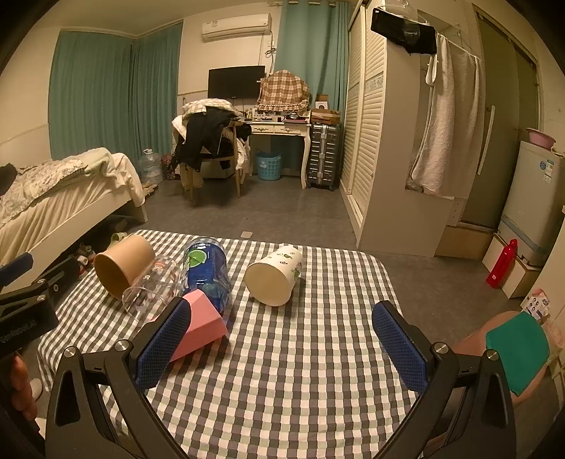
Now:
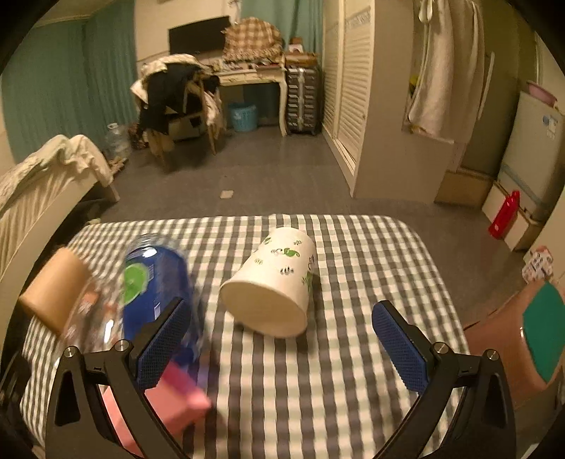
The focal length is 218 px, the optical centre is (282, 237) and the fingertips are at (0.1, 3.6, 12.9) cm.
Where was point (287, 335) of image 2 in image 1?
[279, 304]
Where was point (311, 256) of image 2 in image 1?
[300, 262]
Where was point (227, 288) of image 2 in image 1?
[249, 269]
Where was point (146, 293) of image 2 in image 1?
[204, 263]
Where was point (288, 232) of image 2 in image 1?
[289, 248]
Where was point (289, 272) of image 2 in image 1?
[285, 263]
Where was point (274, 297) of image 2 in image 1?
[275, 273]
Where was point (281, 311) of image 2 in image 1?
[278, 283]
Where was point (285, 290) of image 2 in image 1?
[282, 270]
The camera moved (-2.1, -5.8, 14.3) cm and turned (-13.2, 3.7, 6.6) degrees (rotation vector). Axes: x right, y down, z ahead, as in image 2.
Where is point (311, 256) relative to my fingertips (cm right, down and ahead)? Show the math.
Same point in image 1: (300, 262)
Lens distortion: small
Corrected for the turn = (300, 262) rotated by (13.2, -3.7, -6.6) degrees = (286, 210)
Disparity in y = 210 - 256 = -46 px
Pixels from centre = 210 - 237 = -27 px
Depth = (focal length · move down - pixels from centre · move ahead) / disparity = (218 · (-5.8) - (-27) · 14.3) / (-46) = (-1264.4 - (-386.1)) / (-46) = -878.3 / (-46) = 19.1 cm
Right of the camera = (x - centre x) · depth / focal length = (311 - 282) · 19.1 / 218 = 2.5 cm
Down from the camera = (y - centre y) · depth / focal length = (256 - 237) · 19.1 / 218 = 1.7 cm
Offset = (right, down, depth) - fingertips = (2.5, 1.7, 19.1) - (0.1, 3.6, 12.9) = (2.4, -1.9, 6.2) cm
Between the fingers? no
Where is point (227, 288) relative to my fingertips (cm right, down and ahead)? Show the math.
Same point in image 1: (249, 269)
Lens distortion: small
Corrected for the turn = (249, 269) rotated by (13.2, -3.7, -6.6) degrees = (236, 223)
Disparity in y = 223 - 288 = -65 px
Pixels from centre = 223 - 237 = -14 px
Depth = (focal length · move down - pixels from centre · move ahead) / disparity = (218 · (-5.8) - (-14) · 14.3) / (-65) = (-1264.4 - (-200.2)) / (-65) = -1064.2 / (-65) = 16.4 cm
Right of the camera ≈ -4.3 cm
Down from the camera ≈ 4.0 cm
Offset = (right, down, depth) - fingertips = (-4.3, 4.0, 16.4) - (0.1, 3.6, 12.9) = (-4.4, 0.4, 3.5) cm
Between the fingers? no
